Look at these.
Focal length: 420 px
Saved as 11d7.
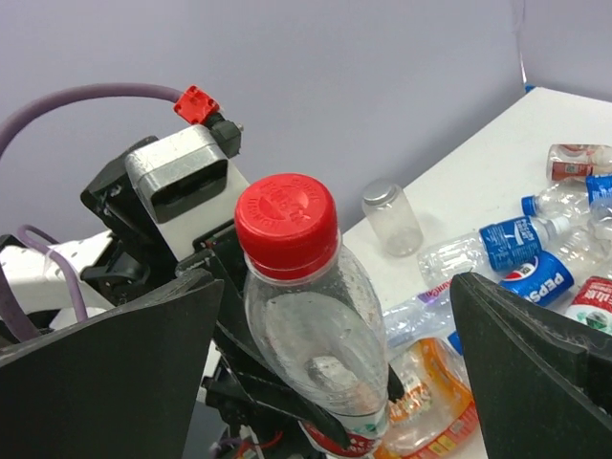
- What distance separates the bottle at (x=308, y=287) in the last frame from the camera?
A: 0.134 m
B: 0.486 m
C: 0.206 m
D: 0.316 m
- A
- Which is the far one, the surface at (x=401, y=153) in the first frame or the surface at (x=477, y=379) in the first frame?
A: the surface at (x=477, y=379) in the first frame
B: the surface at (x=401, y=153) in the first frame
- B
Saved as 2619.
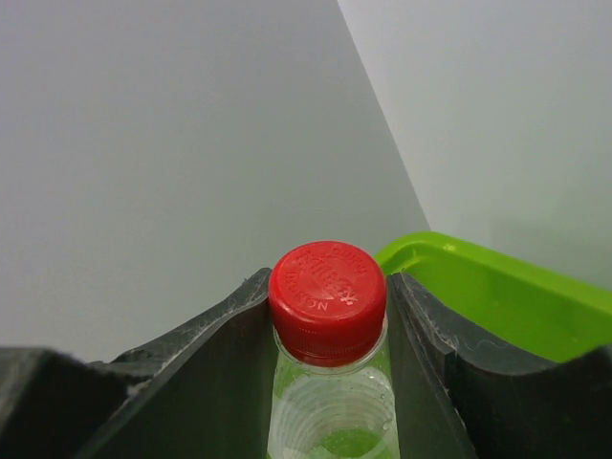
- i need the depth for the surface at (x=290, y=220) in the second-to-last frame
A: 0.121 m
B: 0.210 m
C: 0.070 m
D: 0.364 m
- A
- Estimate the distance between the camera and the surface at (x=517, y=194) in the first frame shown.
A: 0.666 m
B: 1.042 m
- A
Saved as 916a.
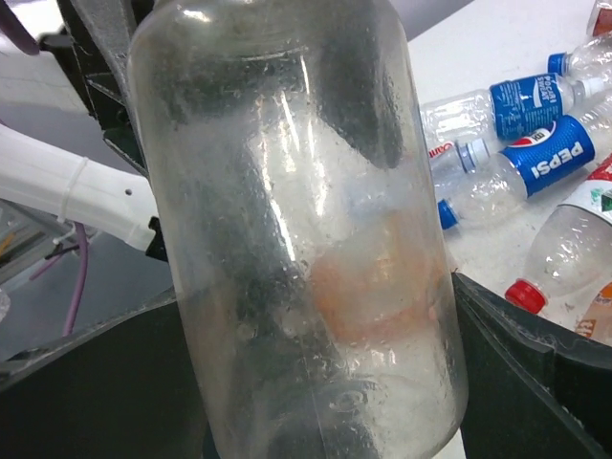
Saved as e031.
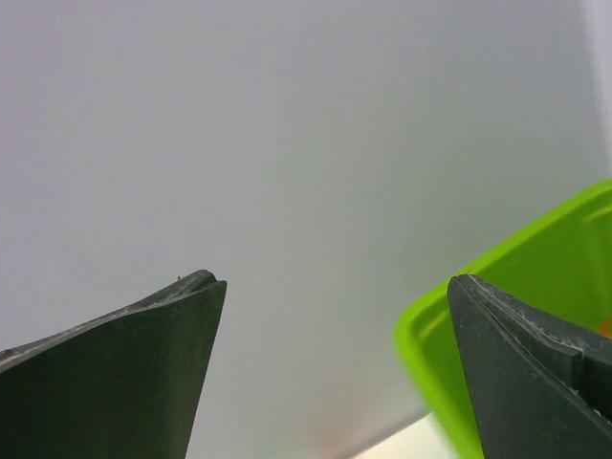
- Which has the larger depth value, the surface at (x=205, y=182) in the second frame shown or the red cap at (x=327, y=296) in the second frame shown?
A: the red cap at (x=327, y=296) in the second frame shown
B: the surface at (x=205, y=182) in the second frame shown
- B
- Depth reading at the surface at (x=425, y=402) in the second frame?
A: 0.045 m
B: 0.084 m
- B
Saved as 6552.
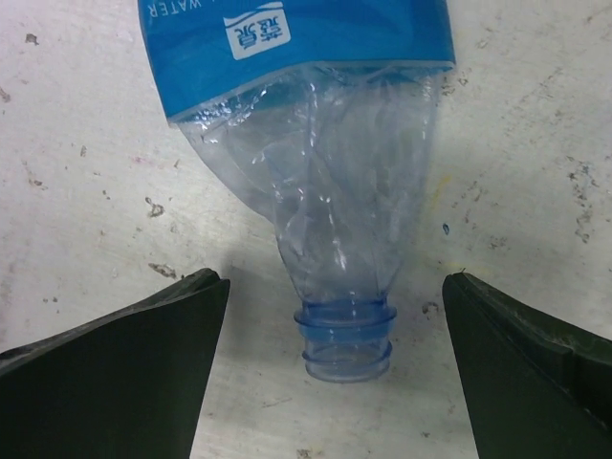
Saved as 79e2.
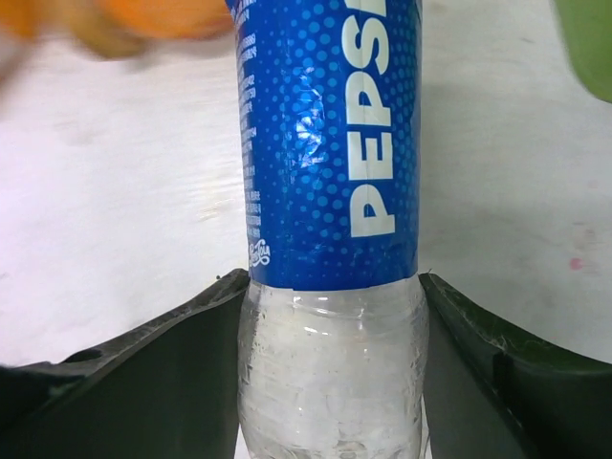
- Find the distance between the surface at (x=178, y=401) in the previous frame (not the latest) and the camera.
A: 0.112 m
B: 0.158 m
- A
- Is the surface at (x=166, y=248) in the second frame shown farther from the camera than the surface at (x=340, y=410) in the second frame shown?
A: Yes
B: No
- A
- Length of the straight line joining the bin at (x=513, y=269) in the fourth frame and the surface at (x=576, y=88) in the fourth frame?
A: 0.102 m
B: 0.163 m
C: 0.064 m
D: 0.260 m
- D
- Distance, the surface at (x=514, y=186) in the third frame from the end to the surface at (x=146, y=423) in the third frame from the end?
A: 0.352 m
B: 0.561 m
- B
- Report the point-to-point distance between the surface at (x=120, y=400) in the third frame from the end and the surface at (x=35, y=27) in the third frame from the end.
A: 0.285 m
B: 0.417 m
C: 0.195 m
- B
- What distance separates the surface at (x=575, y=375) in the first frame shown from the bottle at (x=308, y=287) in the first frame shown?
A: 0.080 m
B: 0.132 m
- A
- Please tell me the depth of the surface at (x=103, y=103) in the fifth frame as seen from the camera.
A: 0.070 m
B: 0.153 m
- B
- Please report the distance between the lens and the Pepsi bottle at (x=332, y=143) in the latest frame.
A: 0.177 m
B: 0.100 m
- B
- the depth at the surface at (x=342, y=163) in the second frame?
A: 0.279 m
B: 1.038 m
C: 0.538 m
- C
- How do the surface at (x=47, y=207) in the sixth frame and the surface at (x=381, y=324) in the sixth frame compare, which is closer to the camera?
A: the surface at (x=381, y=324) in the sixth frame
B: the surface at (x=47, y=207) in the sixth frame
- A
